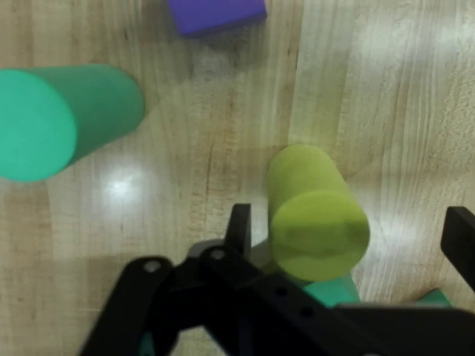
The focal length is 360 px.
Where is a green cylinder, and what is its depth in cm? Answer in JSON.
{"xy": [18, 123], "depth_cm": 11.9}
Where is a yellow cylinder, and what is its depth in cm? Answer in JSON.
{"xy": [317, 232], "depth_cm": 13.3}
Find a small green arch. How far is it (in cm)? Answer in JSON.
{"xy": [335, 290], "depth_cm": 19.0}
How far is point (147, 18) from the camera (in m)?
0.182
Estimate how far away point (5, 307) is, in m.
0.234
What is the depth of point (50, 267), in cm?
22.5
